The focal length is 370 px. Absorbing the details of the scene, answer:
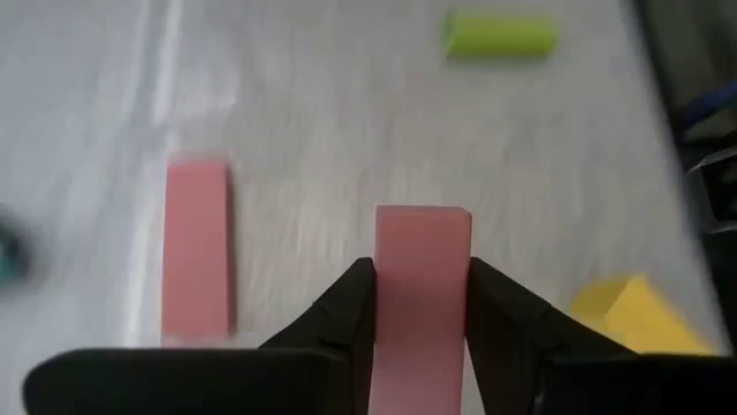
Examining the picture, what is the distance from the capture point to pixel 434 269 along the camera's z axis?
0.091m

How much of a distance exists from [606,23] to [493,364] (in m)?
0.314

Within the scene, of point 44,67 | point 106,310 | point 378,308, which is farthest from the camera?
point 44,67

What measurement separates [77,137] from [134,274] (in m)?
0.069

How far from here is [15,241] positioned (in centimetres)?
14.6

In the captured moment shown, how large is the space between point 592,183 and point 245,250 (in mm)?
207

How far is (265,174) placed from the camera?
18.1cm

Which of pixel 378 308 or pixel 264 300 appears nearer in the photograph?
pixel 378 308

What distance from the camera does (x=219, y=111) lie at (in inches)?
7.30

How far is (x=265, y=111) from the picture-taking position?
0.629 feet

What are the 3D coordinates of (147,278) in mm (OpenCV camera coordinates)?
(-94, 28, 155)

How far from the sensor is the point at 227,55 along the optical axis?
196 millimetres

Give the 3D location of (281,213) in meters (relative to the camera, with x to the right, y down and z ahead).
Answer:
(-0.043, 0.001, 0.178)

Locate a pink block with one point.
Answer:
(422, 288)

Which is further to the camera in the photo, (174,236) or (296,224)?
(296,224)

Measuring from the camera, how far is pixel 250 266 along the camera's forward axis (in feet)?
0.547

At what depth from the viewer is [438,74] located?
0.227 m

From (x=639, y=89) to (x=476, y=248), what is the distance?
191mm
